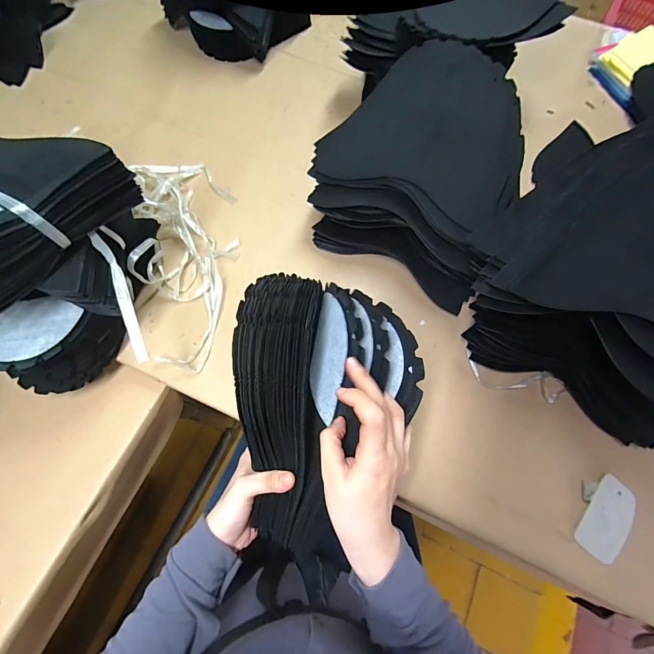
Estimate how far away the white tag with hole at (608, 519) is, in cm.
44.8
